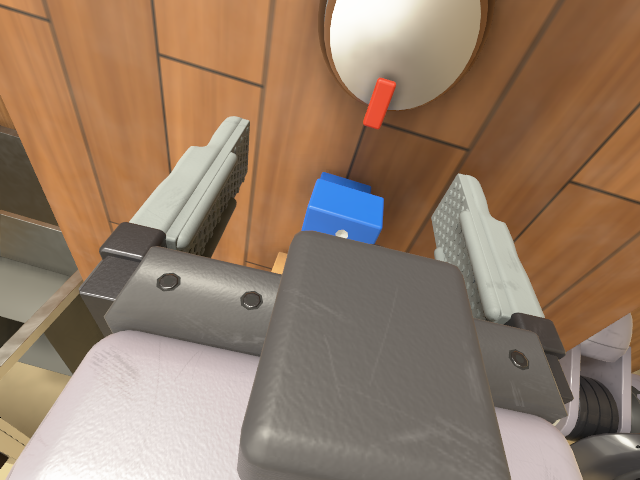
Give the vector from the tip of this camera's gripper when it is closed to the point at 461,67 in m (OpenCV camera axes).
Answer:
(0.071, -0.071, 0.039)

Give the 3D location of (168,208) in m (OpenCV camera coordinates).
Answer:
(-0.044, -0.009, 0.095)

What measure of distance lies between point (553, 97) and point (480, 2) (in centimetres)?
10.9

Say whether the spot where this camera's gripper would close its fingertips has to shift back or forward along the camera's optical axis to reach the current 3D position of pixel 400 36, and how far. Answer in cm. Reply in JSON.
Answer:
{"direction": "forward", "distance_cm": 3.1}

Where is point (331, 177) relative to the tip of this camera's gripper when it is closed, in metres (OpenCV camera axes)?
(-0.002, -0.027, 0.153)

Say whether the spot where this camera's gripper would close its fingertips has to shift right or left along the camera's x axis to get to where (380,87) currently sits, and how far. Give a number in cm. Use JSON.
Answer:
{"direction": "right", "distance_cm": 2.3}

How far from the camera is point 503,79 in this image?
0.236 m

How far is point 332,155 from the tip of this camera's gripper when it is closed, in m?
0.153

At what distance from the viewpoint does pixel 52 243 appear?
106.2cm

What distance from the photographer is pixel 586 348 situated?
0.591 meters

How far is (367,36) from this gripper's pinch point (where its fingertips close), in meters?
0.094

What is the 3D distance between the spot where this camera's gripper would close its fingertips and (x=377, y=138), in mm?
144

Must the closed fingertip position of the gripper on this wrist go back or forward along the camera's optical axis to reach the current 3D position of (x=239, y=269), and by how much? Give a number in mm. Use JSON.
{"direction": "back", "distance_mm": 80}

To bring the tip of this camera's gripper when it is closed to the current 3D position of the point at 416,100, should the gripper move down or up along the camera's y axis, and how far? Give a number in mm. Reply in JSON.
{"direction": "up", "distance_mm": 58}

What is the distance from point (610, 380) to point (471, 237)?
2.401 ft

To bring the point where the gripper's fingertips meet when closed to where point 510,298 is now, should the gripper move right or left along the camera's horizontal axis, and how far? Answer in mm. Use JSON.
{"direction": "right", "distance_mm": 44}

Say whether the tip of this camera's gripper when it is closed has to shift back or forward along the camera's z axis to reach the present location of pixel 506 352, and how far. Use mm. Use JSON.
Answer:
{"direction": "back", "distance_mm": 81}

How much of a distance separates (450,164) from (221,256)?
293 mm

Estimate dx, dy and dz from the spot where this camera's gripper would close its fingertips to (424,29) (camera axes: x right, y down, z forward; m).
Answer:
(0.045, -0.085, 0.027)

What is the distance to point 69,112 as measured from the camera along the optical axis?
319 mm
